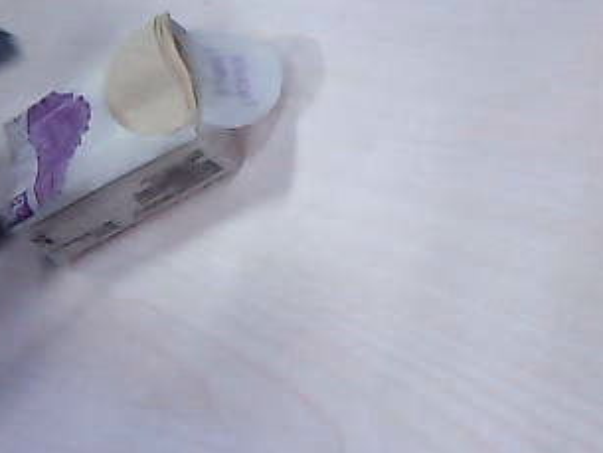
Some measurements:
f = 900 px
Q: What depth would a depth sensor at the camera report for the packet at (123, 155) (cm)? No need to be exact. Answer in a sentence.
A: Measured from the camera, the packet at (123, 155) is 28 centimeters away.
